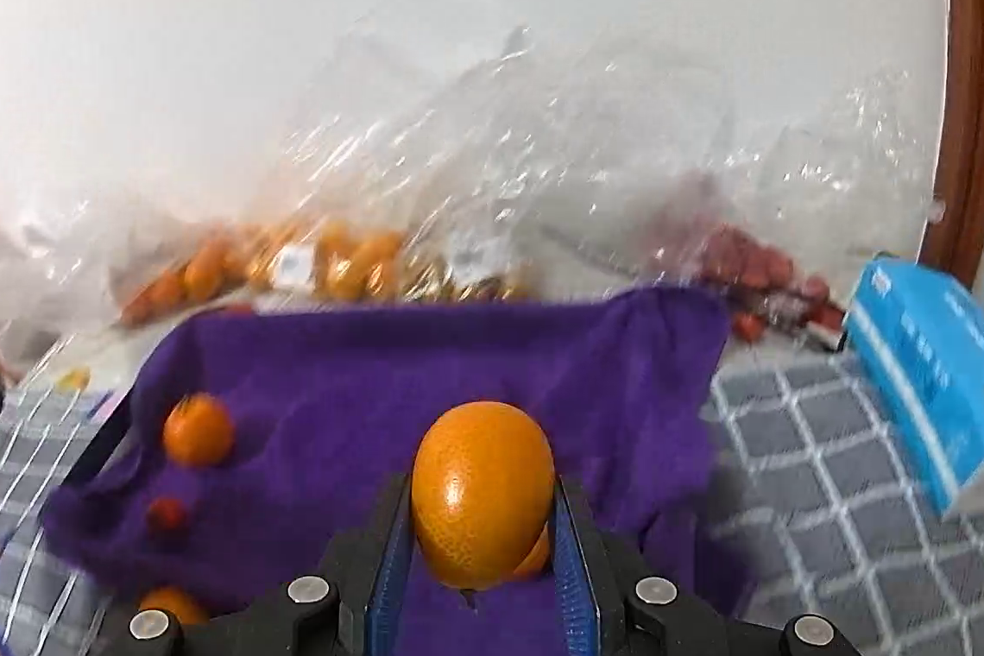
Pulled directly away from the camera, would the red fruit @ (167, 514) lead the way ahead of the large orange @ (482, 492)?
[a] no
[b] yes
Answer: b
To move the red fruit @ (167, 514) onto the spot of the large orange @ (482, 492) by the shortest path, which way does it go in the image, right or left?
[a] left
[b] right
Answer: b
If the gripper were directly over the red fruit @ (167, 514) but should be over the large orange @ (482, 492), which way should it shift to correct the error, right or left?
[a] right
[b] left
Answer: a
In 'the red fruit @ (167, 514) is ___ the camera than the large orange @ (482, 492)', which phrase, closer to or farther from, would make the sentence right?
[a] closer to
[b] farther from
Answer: b
